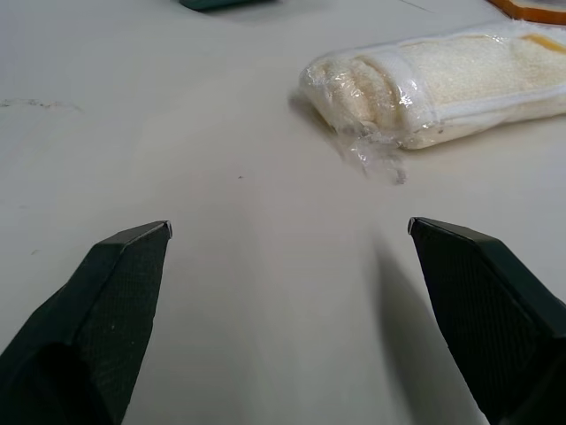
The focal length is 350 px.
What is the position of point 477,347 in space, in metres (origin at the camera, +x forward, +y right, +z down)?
(0.070, 0.040, 0.028)

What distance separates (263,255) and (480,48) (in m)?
0.147

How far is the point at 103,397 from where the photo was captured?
0.061 m

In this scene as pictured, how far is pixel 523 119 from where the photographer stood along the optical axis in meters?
0.169

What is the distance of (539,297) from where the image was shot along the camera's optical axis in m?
0.060

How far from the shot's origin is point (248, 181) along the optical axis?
150 mm

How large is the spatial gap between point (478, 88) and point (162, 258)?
0.497 feet

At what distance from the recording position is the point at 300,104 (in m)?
0.189

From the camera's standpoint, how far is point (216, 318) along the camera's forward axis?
0.102 metres

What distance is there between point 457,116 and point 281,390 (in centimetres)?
13.0

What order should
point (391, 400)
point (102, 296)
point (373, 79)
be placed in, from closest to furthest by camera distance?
1. point (102, 296)
2. point (391, 400)
3. point (373, 79)

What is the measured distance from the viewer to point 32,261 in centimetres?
11.2

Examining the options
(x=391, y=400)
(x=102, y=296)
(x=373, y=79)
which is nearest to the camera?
(x=102, y=296)

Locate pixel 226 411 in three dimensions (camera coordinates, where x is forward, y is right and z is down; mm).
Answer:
(84, -12, 49)

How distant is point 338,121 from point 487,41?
88 mm

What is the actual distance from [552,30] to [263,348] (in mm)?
215

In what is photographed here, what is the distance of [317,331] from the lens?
10.1cm

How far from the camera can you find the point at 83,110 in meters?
0.182

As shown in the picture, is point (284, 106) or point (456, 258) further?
point (284, 106)

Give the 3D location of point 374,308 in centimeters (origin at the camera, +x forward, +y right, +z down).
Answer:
(10.7, 3.0, 3.0)

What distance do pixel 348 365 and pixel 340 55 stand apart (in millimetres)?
135

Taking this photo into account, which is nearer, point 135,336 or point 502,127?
point 135,336
